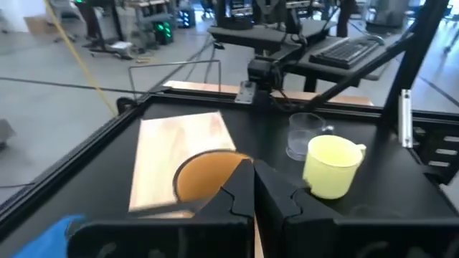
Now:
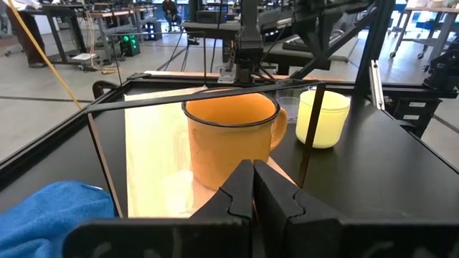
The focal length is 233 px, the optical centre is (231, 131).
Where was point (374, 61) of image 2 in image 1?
[406, 90]
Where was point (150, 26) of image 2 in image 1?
[185, 14]
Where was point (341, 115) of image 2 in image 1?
[350, 170]
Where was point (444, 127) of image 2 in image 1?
out of view
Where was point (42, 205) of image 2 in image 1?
[57, 243]
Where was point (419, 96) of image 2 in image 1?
[456, 130]
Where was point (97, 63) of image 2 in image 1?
[133, 51]
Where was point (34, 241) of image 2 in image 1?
out of view
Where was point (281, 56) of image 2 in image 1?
[308, 70]
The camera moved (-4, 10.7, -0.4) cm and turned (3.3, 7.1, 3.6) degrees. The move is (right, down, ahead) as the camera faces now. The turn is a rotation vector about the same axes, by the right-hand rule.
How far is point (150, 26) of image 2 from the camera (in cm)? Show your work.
Match in image 1: (185, 14)
Lens distortion: small
Without the rotation = (185, 14) rotated by (-3.3, -7.1, -3.6) degrees = (149, 31)
Parallax in y = 31 − 26 = 5 px, too small to triangulate
Depth by eye ≈ 480.2 cm
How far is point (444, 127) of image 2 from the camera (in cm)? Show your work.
Match in image 1: out of view, so can't triangulate
Depth by eye ≈ 244.7 cm
